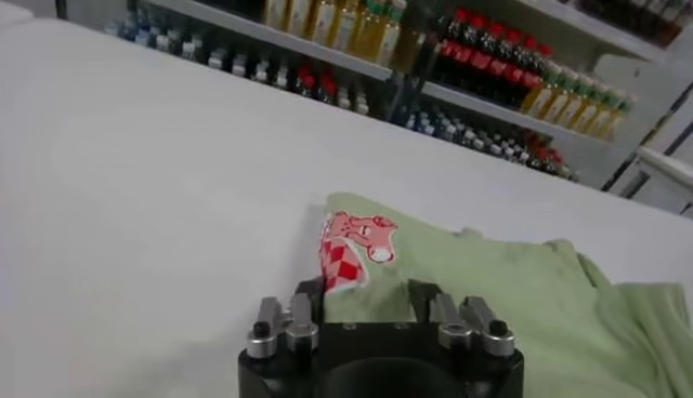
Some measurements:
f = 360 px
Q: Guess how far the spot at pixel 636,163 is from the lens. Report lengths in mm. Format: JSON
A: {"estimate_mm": 1305}
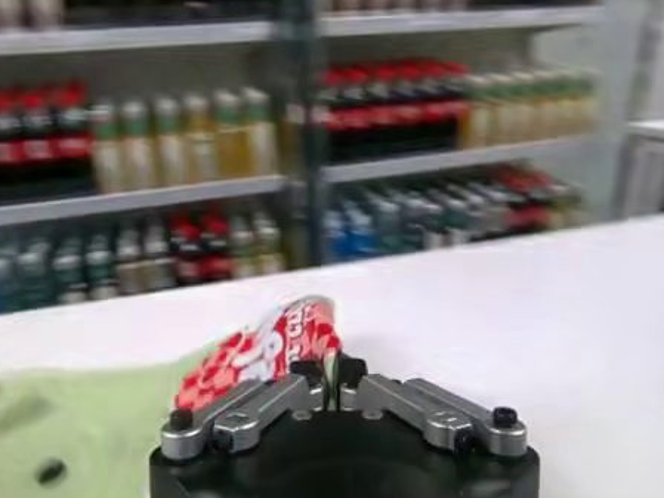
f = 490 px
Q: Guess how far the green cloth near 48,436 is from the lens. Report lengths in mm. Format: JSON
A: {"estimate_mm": 312}
